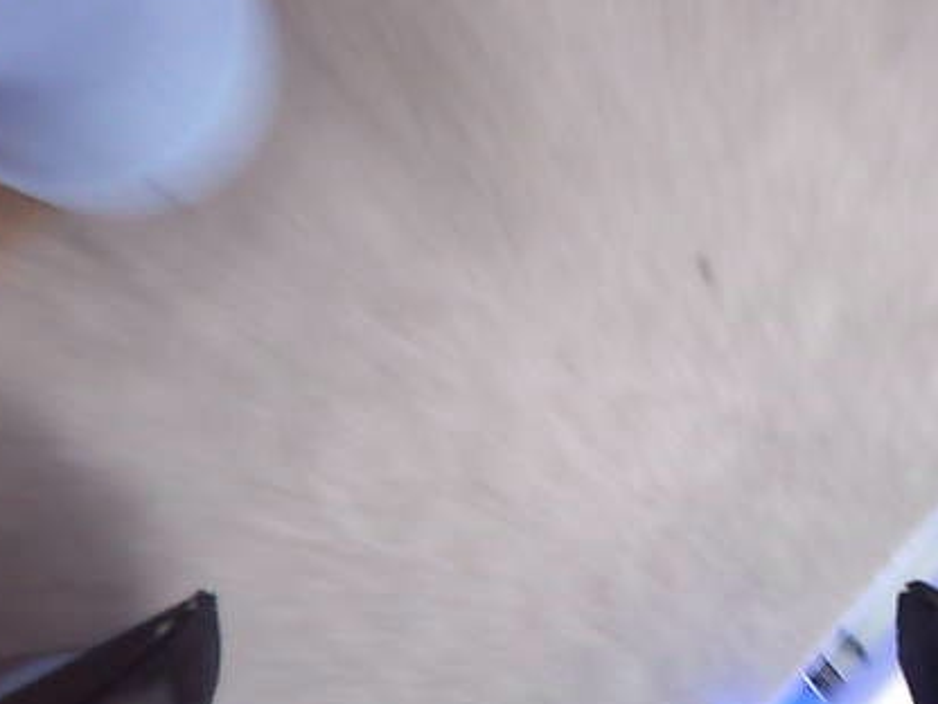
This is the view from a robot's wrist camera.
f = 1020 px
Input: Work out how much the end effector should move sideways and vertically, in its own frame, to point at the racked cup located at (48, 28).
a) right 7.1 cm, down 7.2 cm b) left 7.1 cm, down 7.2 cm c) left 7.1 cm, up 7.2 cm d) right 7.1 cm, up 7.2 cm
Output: c
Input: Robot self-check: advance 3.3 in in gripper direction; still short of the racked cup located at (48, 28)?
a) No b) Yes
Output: a
